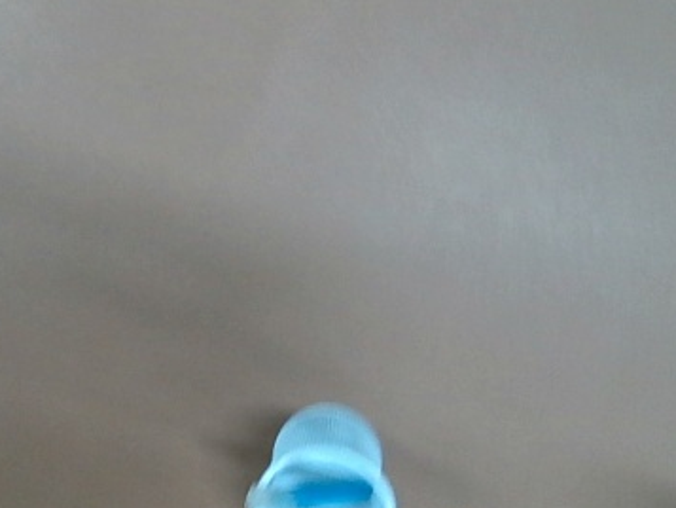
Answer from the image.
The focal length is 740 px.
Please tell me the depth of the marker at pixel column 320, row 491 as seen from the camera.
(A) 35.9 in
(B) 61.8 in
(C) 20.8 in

C

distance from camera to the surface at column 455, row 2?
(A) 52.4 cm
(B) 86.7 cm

A

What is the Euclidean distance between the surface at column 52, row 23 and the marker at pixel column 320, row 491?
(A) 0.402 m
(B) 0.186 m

A

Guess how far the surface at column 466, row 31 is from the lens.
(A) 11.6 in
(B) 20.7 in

B

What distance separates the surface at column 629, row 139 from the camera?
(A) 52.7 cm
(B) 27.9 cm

A

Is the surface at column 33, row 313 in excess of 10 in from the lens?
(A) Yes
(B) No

A

